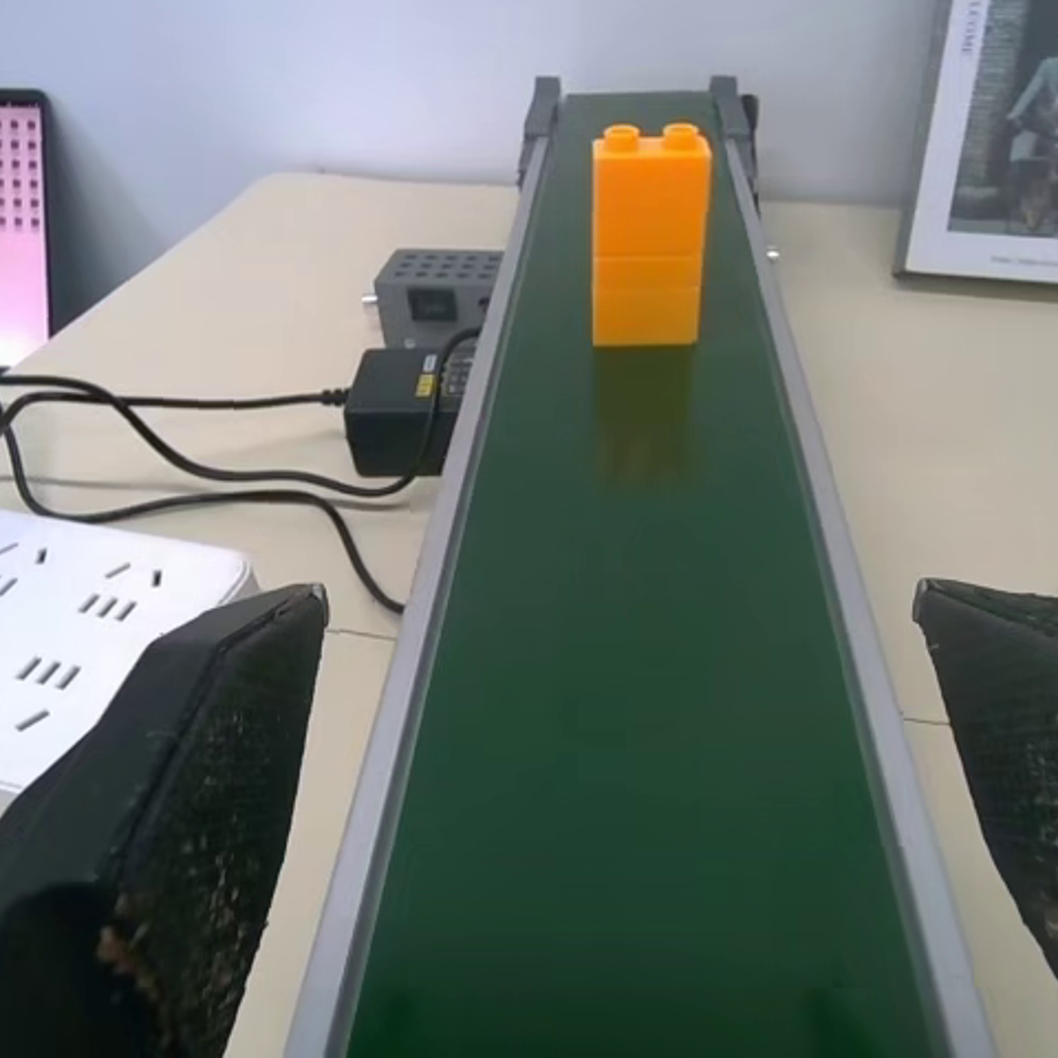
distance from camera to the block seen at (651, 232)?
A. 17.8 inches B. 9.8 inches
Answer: B. 9.8 inches
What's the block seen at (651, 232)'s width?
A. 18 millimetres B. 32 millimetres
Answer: B. 32 millimetres
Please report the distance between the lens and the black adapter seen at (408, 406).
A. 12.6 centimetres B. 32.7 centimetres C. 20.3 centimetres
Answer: B. 32.7 centimetres
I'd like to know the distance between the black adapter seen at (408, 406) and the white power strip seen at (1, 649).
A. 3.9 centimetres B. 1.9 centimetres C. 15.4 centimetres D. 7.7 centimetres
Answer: C. 15.4 centimetres
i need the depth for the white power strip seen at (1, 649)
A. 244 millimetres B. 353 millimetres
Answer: A. 244 millimetres
